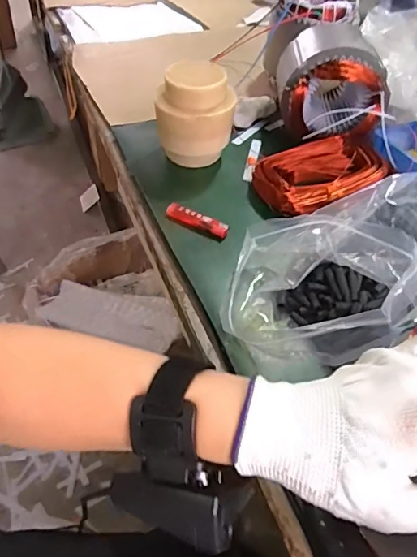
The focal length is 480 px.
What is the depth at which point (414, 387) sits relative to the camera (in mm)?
231

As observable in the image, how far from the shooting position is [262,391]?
25.9cm

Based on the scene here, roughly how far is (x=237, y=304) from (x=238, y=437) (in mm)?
289

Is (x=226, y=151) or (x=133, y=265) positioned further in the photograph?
(x=133, y=265)

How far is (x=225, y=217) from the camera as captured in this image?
63.6cm

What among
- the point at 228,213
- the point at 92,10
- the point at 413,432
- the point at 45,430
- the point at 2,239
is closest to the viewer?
the point at 413,432

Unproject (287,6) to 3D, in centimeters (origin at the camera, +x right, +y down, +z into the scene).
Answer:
(13.8, -48.8, 82.5)

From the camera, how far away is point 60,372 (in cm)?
26.2

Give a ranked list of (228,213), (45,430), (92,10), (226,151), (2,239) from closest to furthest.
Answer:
(45,430) < (228,213) < (226,151) < (92,10) < (2,239)

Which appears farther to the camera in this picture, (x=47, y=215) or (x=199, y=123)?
(x=47, y=215)

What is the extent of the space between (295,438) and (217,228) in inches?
15.50

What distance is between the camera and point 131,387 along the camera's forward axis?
259 millimetres

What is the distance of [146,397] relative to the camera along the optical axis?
0.256 meters

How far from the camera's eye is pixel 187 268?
0.605 meters

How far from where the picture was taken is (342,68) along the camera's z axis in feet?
2.221

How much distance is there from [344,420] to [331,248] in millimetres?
311

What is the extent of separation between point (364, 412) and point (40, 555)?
1.442 ft

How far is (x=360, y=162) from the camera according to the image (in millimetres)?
688

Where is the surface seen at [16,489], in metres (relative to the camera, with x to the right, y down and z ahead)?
(-0.461, 0.492, 1.145)

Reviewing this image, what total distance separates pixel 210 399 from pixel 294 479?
5.5 centimetres

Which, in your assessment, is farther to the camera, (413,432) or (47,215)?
(47,215)

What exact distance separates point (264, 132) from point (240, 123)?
4.3cm

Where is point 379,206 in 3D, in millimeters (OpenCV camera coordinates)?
(183, -81, 520)
